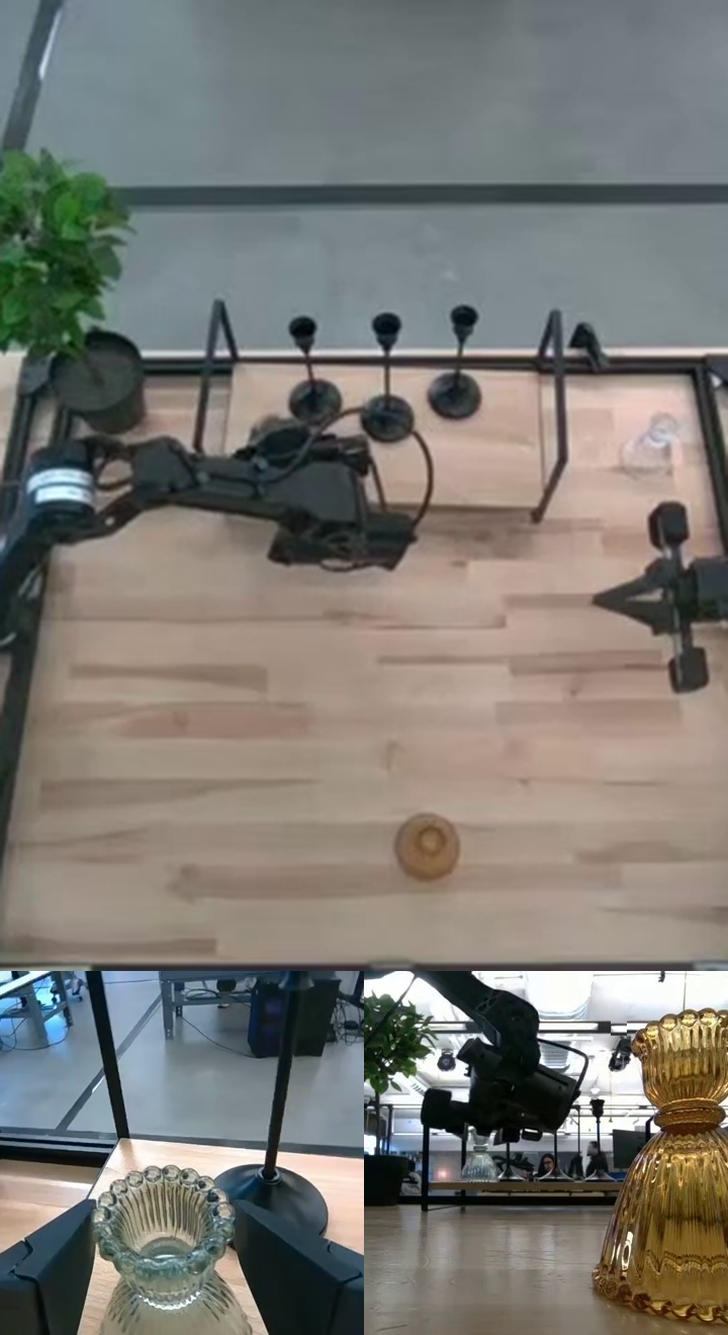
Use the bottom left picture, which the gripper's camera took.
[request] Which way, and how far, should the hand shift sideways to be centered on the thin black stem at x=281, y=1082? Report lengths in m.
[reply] 0.054 meters to the right.
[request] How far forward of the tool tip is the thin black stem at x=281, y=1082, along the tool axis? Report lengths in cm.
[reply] 4.9 centimeters.
